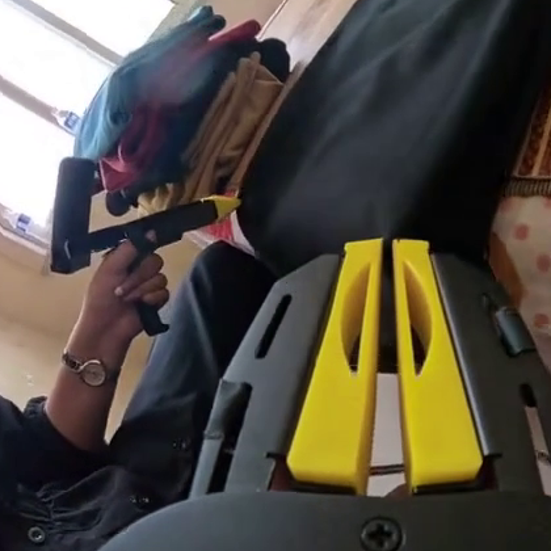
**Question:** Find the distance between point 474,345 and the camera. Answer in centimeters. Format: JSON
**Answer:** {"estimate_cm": 7.3}

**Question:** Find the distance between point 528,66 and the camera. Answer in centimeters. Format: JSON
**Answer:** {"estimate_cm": 15.4}

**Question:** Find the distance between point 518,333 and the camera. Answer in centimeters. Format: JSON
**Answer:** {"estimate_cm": 7.1}

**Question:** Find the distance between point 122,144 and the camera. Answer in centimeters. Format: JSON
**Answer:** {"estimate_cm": 47.2}

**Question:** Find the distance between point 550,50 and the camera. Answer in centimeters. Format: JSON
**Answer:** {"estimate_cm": 15.2}

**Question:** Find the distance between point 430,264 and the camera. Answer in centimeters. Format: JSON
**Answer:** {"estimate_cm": 10.1}

